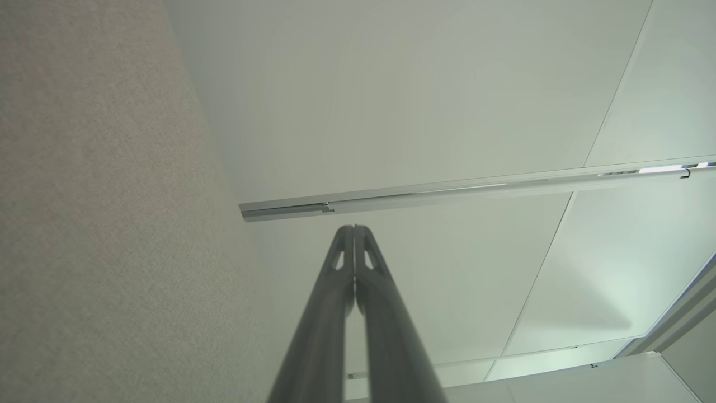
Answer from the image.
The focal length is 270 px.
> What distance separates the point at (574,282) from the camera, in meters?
1.080
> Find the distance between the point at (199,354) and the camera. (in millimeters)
258
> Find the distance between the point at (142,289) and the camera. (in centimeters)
19.8
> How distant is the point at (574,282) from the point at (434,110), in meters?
0.969
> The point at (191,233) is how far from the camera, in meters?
0.272
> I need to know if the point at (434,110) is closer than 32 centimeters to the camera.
No
